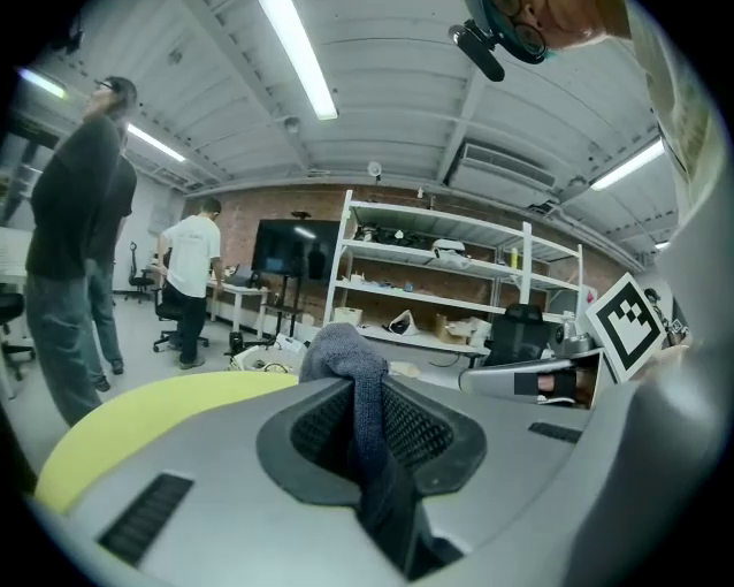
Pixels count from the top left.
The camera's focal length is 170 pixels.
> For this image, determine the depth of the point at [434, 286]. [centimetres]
234 cm
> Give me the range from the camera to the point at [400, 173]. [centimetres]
256 cm
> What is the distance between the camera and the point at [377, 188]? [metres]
2.49 m
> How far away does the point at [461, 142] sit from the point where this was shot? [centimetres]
160 cm
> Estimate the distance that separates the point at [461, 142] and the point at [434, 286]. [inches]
76 in
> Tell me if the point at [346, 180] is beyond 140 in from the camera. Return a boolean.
False
